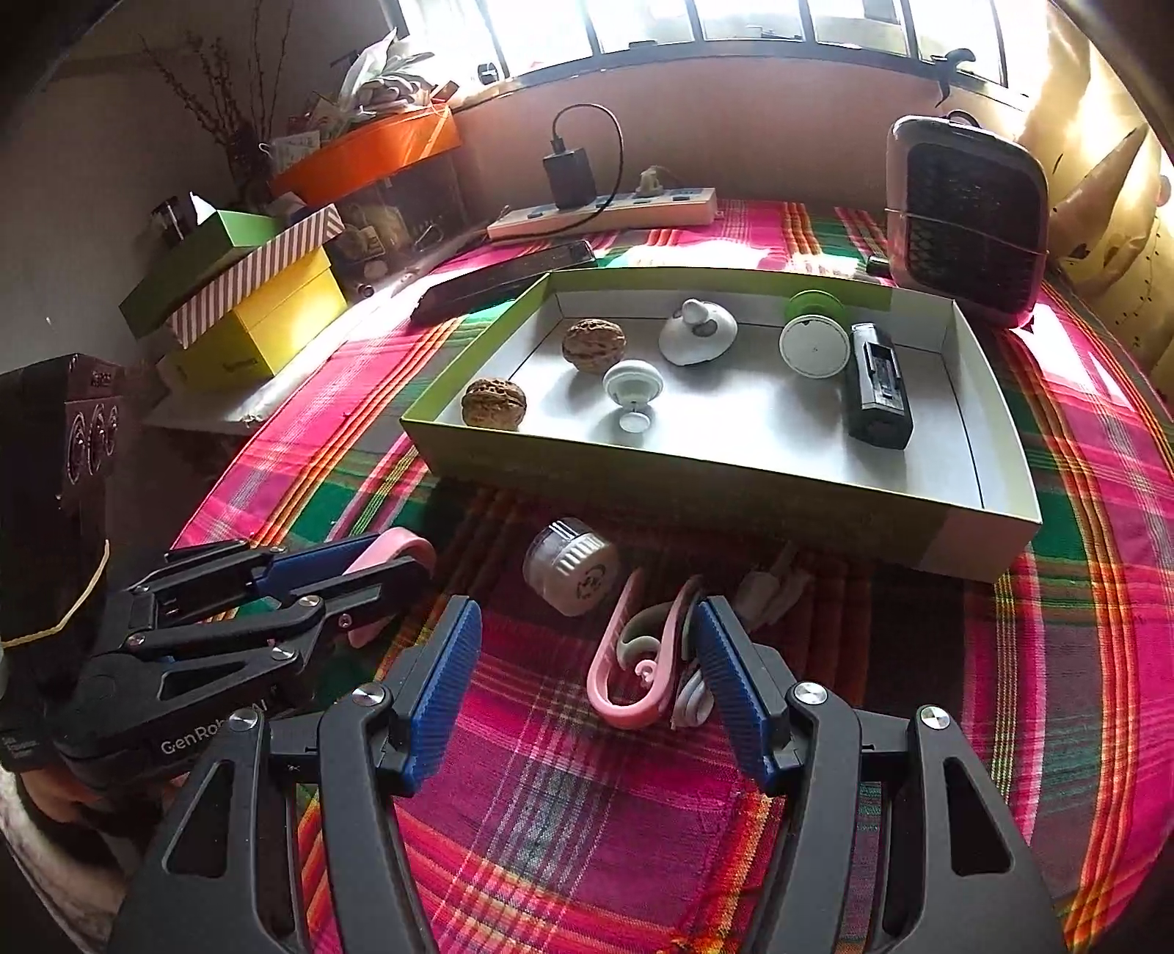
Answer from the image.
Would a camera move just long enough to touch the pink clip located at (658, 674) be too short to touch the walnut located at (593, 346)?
yes

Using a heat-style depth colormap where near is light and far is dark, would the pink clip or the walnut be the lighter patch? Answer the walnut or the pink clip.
the pink clip

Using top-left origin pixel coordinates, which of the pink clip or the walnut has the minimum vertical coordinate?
the walnut

